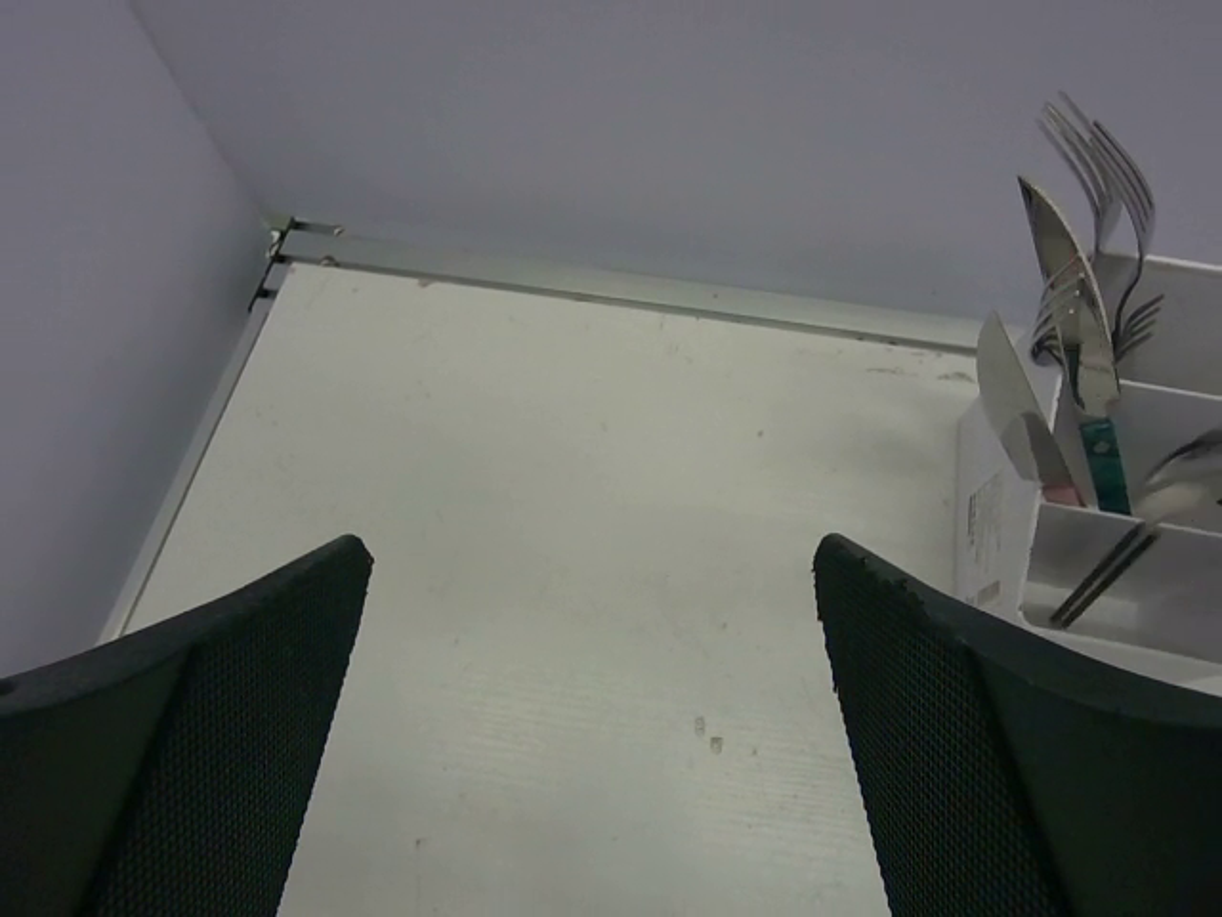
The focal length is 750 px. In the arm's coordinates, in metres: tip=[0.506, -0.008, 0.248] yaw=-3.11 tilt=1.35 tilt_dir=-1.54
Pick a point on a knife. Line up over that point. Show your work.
Knife: pixel (1012, 409)
Going straight down, the gripper lands at: (613, 753)
Offset right in the picture: about 0.144 m
Offset up in the picture: about 0.090 m
Picture right, in the arm's axes = (cos(yaw), sin(yaw)) = (cos(-3.11), sin(-3.11)) = (-1.000, -0.032)
Picture up, in the arm's axes = (-sin(yaw), cos(yaw)) = (0.032, -1.000)
Move = offset right * picture right + offset up * picture up = 0.144 * (-1.000, -0.032) + 0.090 * (0.032, -1.000) = (-0.141, -0.095) m
New position = tip + move = (0.506, -0.008) + (-0.141, -0.095) = (0.365, -0.103) m
Distance to move = sqrt((-0.141)^2 + (-0.095)^2) = 0.170 m
Lined up to begin with (within 0.02 m)? 0.170 >= 0.02, so no
